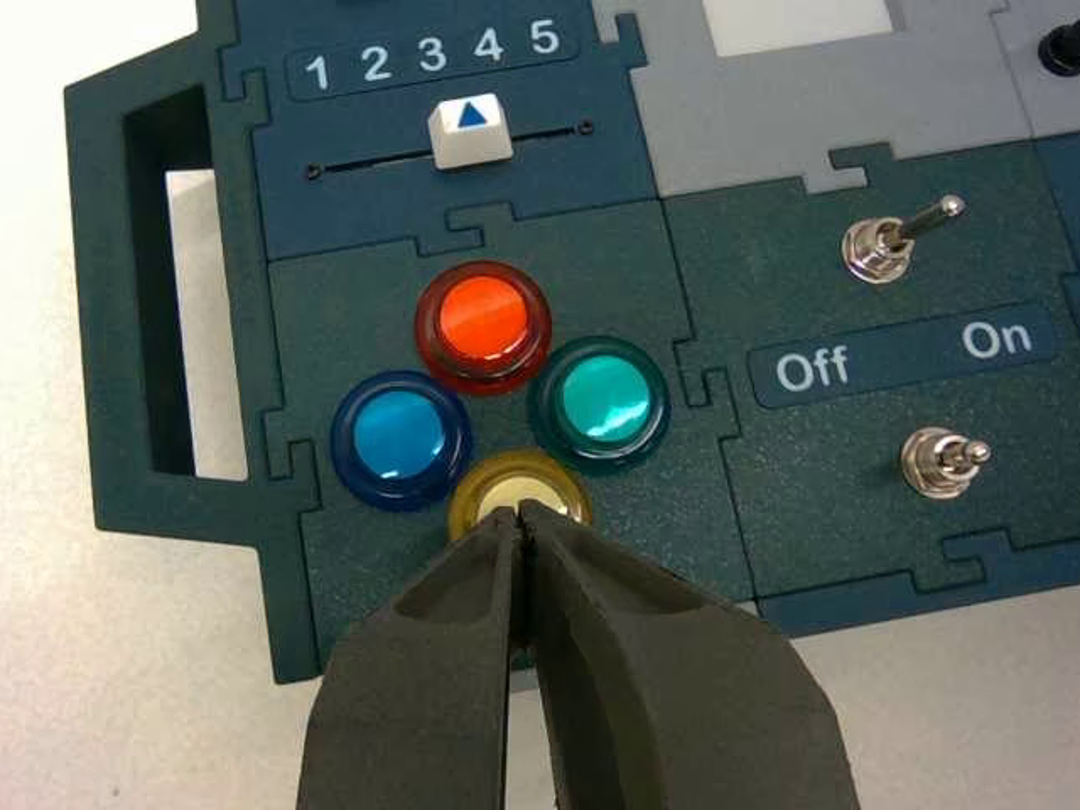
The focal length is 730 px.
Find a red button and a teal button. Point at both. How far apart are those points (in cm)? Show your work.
Red button: pixel (483, 313), depth: about 16.8 cm
Teal button: pixel (606, 404), depth: about 16.4 cm
Gap in the image plane: about 3.5 cm
Depth gap = 16.8 - 16.4 = 0.4 cm
Total distance = sqrt(gap in the image plane^2 + depth gap^2) = sqrt(3.5^2 + 0.4^2) = 3.5 cm
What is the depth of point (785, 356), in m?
0.175
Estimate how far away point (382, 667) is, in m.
0.077
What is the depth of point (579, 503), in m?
0.165
